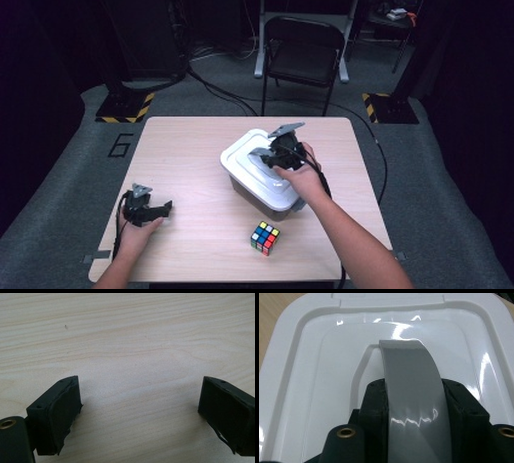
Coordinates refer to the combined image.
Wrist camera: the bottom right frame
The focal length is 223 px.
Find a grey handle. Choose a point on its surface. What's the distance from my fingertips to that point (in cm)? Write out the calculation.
Where the fingertips would meet: at (411, 395), depth ≈ 11.2 cm
Grey handle: at (413, 408), depth ≈ 8.6 cm
Ahead = object depth - fingertip depth = 8.6 - 11.2 = -2.6 cm
Right of the fingertips ≈ -0.1 cm
Down from the fingertips ≈ 0.4 cm
Straight-line distance = sqrt(ahead^2 + right^2 + down^2) = sqrt((-2.6)^2 + (-0.1)^2 + 0.4^2) = 2.6 cm
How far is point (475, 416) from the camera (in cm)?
7.4
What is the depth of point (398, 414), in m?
0.084
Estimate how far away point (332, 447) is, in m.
0.064
